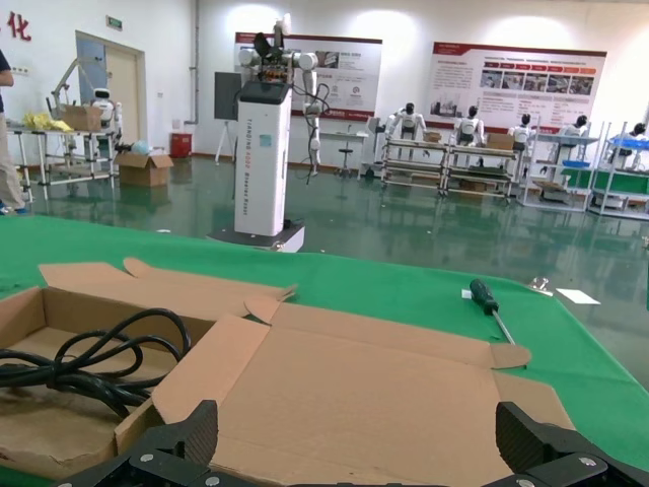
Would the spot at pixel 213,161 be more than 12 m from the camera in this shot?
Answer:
No.
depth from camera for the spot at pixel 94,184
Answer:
4.98 m.
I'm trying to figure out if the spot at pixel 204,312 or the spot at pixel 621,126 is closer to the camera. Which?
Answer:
The spot at pixel 204,312.
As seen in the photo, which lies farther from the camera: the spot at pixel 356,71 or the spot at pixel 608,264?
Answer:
The spot at pixel 356,71.
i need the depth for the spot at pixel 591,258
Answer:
3.87 m.
